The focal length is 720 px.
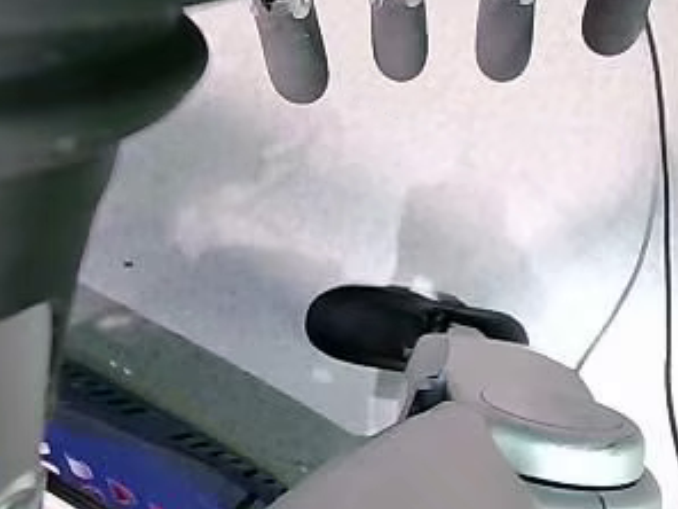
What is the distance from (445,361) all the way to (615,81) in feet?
1.113

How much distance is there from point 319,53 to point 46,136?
124 millimetres

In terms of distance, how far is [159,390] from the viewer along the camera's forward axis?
2.137 feet

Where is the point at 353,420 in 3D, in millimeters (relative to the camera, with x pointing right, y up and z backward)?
(14, -139, -616)

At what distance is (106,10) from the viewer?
5.3cm

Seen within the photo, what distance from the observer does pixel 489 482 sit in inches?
7.42

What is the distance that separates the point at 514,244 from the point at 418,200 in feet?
0.292

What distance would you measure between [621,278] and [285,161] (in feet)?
0.984

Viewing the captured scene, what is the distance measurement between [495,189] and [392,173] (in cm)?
8.8

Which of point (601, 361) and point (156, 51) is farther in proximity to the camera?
point (601, 361)

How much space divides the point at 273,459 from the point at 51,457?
0.278m

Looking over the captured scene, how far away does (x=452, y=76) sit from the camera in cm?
60.2

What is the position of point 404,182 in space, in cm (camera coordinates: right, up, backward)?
(5.5, 6.2, -60.9)

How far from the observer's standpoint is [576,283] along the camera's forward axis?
0.578m

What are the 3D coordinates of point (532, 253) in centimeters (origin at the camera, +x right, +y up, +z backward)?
(16.1, 0.1, -58.6)

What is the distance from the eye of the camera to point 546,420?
0.939 ft

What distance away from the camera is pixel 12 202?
60 mm

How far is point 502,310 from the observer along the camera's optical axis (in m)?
0.593

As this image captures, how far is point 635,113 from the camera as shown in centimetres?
56.7

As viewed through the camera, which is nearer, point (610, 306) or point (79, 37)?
point (79, 37)

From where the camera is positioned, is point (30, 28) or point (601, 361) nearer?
point (30, 28)
